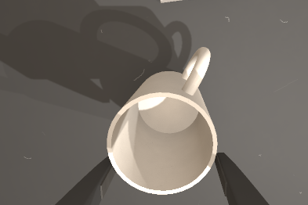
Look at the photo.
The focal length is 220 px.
(1) What forward distance along the tool axis separates the fingertips from the mug at 164,131?
Solution: 85 millimeters
(2) Within 30 millimeters, is the end effector aimed at the mug at 164,131?
Solution: yes
